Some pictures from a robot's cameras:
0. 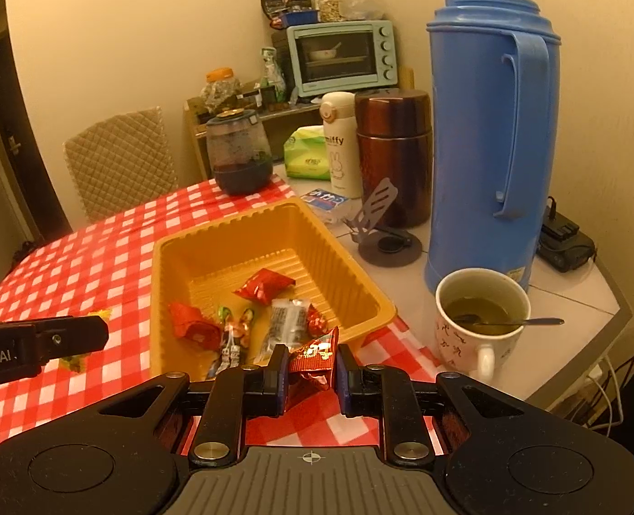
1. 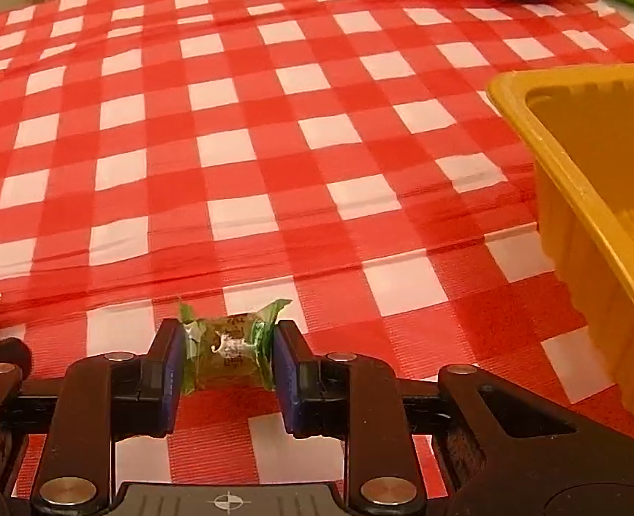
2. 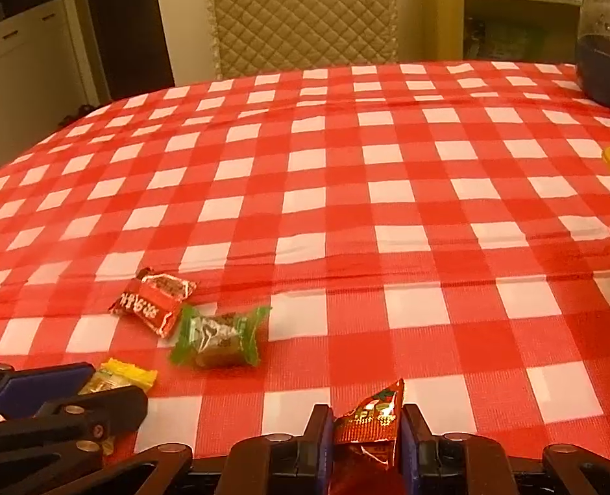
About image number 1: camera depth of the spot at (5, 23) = 42.1 cm.
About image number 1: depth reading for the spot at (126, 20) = 39.8 cm.
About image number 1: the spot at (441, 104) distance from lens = 29.9 cm.
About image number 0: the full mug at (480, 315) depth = 30.0 cm.
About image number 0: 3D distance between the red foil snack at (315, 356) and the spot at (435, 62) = 27.9 cm.
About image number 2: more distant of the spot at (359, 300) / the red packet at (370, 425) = The spot at (359, 300).
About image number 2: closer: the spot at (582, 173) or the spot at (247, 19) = The spot at (582, 173).
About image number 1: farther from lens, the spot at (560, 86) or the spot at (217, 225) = The spot at (217, 225).
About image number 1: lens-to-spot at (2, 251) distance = 22.7 cm.
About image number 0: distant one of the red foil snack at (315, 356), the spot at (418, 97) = The spot at (418, 97).
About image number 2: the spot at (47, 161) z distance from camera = 45.1 cm.
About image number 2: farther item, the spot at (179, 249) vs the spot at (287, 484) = The spot at (179, 249).
